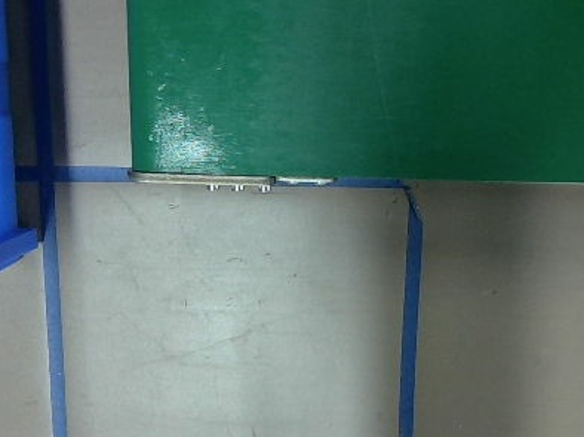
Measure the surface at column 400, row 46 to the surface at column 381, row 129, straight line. About 4.5 cm.
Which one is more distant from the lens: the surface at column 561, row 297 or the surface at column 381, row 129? The surface at column 561, row 297 is further.
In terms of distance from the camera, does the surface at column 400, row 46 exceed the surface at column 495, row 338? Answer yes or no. no
